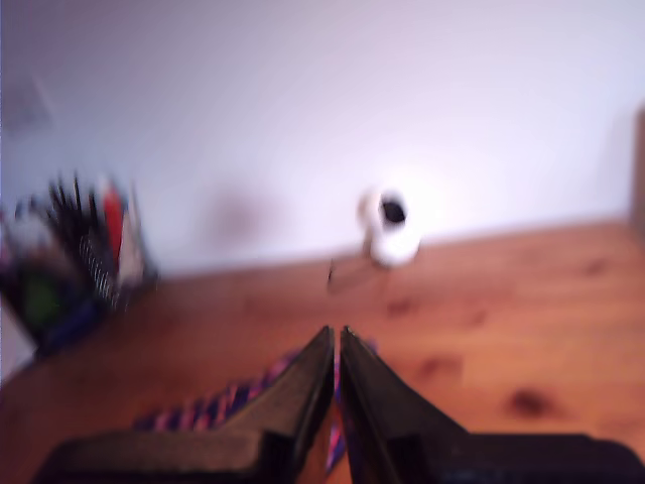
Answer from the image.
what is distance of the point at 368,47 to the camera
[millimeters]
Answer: Roughly 700 mm.
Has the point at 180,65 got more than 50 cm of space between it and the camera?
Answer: Yes.
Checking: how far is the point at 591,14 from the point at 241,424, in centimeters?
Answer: Roughly 71 cm.
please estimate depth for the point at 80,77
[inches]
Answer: Roughly 34 in.
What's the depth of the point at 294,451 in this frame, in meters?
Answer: Roughly 0.07 m.
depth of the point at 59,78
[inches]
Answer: Roughly 34 in.
